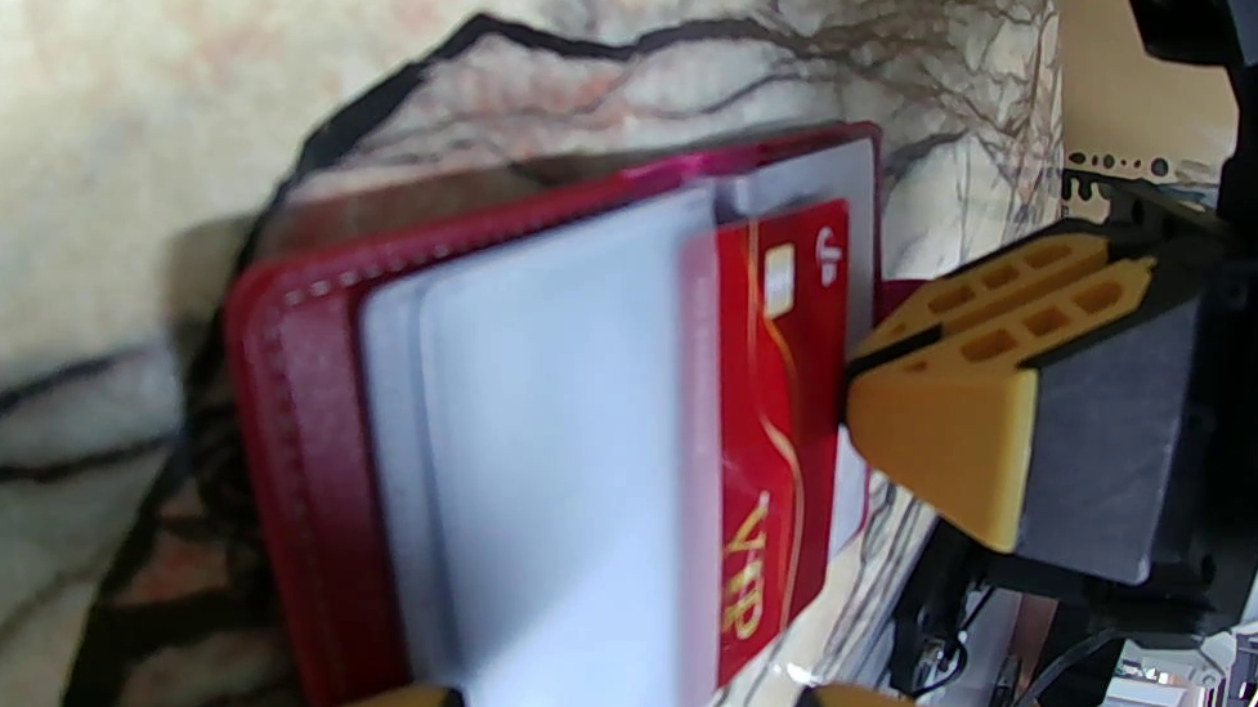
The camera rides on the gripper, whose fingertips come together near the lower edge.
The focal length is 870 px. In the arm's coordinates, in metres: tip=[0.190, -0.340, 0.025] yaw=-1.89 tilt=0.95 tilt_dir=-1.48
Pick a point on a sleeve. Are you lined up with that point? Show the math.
Sleeve: at (572, 435)
Spot straight below the gripper: (513, 660)
Offset right in the image: about 0.010 m
Offset up in the image: about 0.027 m
Image right, in the arm's axes = (cos(yaw), sin(yaw)) = (cos(-1.89), sin(-1.89)) = (-0.314, -0.949)
Image up, in the arm's axes = (-sin(yaw), cos(yaw)) = (0.949, -0.314)
Move = offset right * image right + offset up * image up = 0.010 * (-0.314, -0.949) + 0.027 * (0.949, -0.314) = (0.022, -0.018) m
Goal = tip + move = (0.190, -0.340) + (0.022, -0.018) = (0.212, -0.358) m
Length of the move = sqrt(0.022^2 + (-0.018)^2) = 0.028 m
Lined up (within 0.02 m)? 0.028 >= 0.02, so no
